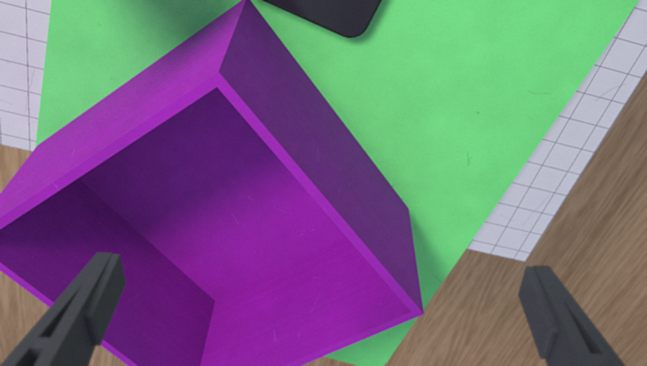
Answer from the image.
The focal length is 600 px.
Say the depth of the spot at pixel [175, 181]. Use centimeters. approx. 37.3 centimeters
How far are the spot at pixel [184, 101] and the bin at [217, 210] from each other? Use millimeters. approx. 152 millimeters
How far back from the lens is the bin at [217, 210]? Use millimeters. approx. 386 millimeters
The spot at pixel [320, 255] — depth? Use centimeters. approx. 39.8 centimeters
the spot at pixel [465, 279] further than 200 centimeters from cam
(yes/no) no
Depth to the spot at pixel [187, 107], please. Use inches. approx. 13.5 inches
